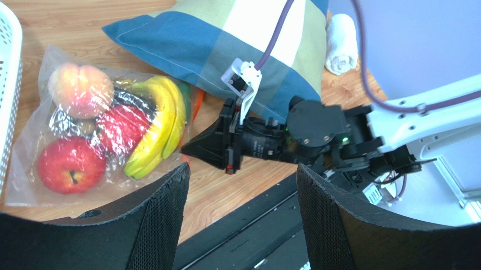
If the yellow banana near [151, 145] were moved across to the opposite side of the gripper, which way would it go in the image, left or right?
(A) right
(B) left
(A) right

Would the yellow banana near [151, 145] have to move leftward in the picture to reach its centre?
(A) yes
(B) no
(B) no

